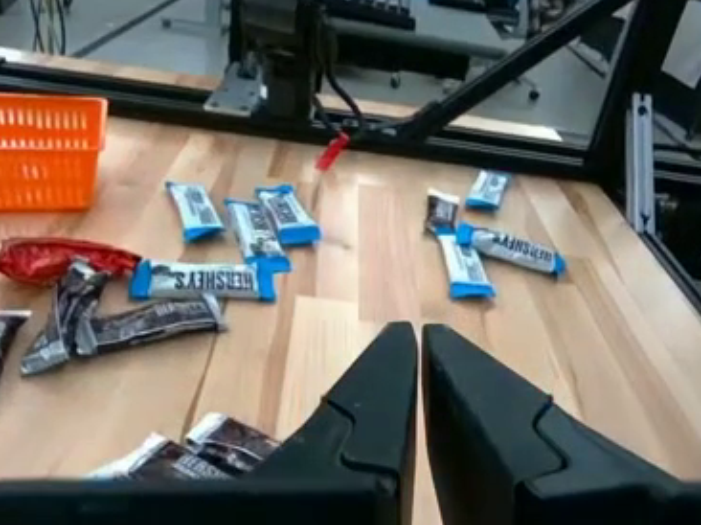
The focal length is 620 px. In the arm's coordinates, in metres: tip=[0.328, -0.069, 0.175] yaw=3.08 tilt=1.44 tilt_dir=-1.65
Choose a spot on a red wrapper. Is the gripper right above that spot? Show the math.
Red wrapper: at (33, 261)
Spot straight below the gripper: below the picture
Gap right in the picture ≈ -0.194 m
Gap up in the picture ≈ 0.249 m
Picture right, in the arm's axes = (cos(yaw), sin(yaw)) = (cos(3.08), sin(3.08)) = (-0.998, 0.062)
Picture up, in the arm's axes = (-sin(yaw), cos(yaw)) = (-0.062, -0.998)
Move = gap right · picture right + gap up · picture up = -0.194 · (-0.998, 0.062) + 0.249 · (-0.062, -0.998) = (0.178, -0.261) m
Target = tip + move = (0.328, -0.069) + (0.178, -0.261) = (0.506, -0.330) m
Length of the move = √(0.178² + (-0.261)²) = 0.316 m
Lined up (within 0.02 m)? 0.316 ≥ 0.02, so no
